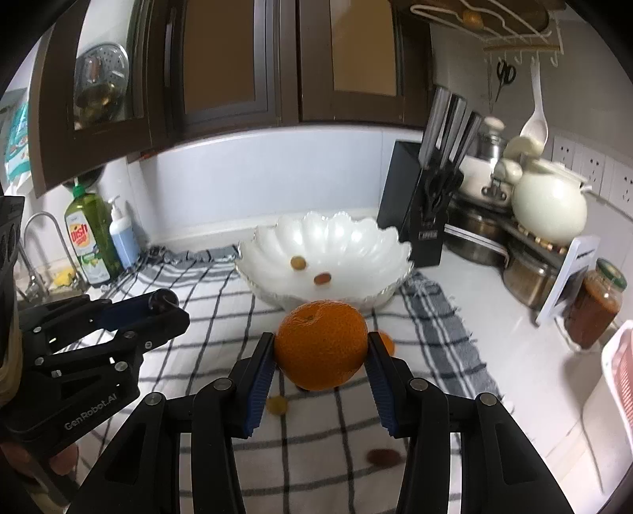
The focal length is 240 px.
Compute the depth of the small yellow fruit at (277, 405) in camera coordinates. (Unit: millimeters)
220 millimeters
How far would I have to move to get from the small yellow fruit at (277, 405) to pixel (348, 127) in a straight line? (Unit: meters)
0.536 meters
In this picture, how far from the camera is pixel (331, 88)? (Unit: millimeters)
452 millimeters
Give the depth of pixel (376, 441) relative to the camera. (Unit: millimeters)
195 millimeters
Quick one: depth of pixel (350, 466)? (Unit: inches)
6.8 inches
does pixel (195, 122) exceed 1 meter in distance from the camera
nope
